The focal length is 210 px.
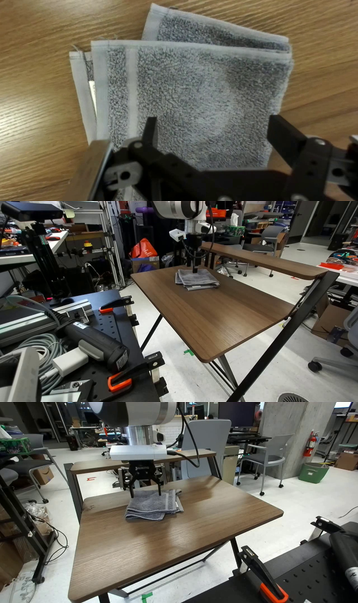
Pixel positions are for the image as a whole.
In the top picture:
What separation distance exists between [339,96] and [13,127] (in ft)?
1.153

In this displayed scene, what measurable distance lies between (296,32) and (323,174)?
6.00 inches

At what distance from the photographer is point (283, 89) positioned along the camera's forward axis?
20.2 centimetres

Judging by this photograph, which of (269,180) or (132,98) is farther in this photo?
(132,98)

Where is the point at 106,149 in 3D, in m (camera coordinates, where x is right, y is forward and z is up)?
(-0.039, 0.110, -0.026)

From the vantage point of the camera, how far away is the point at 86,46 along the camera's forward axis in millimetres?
196

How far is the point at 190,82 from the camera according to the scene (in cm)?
19.8

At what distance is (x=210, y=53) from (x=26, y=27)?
0.170 m

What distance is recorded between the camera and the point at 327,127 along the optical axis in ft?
0.744

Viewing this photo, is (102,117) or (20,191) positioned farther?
(20,191)

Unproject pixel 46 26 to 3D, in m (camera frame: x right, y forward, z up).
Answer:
(-0.123, 0.189, 0.070)

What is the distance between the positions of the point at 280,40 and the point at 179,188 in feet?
0.536

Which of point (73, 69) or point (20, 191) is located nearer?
point (73, 69)

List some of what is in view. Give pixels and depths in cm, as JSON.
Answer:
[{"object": "white tag", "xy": [92, 90], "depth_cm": 20.8}, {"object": "towel", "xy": [201, 103], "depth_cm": 20.6}]

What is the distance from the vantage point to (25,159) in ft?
0.784

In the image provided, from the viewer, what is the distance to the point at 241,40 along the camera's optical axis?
187mm

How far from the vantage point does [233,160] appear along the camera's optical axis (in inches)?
9.14

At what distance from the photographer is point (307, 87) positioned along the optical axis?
211 mm
